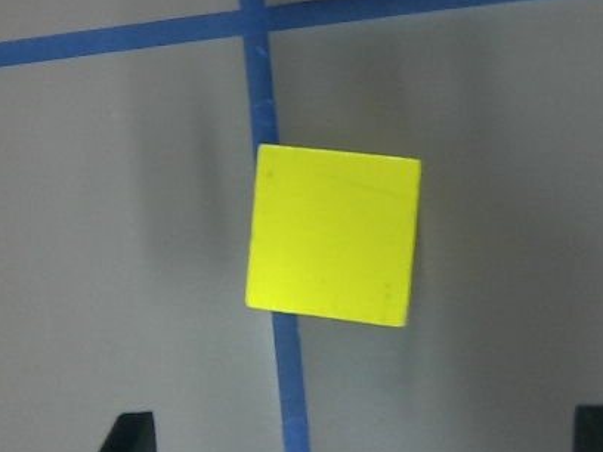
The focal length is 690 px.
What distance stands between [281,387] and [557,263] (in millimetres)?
113

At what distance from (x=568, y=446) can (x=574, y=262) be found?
0.225 feet

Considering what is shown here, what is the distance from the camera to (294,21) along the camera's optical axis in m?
0.249

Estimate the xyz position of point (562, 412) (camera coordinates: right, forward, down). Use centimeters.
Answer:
(9.6, 25.7, 6.8)

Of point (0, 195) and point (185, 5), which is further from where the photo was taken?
point (0, 195)

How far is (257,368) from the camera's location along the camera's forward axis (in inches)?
10.68

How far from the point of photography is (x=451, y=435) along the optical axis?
264 mm

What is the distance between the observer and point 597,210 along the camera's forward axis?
24.5cm

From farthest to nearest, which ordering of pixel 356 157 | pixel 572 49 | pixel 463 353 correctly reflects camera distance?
pixel 463 353 → pixel 572 49 → pixel 356 157

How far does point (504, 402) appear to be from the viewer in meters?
0.260

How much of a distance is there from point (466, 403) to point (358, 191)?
4.13 inches

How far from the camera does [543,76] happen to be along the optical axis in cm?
24.1

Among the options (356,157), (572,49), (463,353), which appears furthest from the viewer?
(463,353)

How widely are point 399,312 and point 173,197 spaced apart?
10.4 centimetres

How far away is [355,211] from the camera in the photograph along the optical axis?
207mm

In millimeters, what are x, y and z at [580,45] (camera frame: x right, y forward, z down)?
(98, 238, -64)

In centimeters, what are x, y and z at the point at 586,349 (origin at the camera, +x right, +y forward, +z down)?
(10.3, 25.3, 4.5)

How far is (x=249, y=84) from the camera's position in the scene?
25.5cm

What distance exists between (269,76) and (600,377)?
16.4cm

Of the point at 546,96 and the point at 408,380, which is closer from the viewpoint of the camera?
the point at 546,96

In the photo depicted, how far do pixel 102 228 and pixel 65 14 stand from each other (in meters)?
0.083

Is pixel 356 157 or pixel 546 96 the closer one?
pixel 356 157

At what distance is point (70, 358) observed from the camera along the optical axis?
0.281 m
